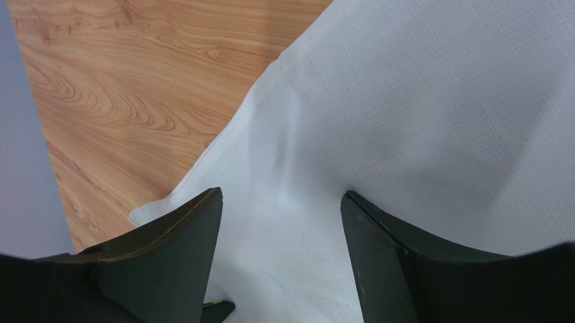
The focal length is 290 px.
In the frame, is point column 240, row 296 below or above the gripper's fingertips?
below
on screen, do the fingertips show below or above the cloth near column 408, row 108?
below
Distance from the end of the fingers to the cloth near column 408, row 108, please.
0.072 meters
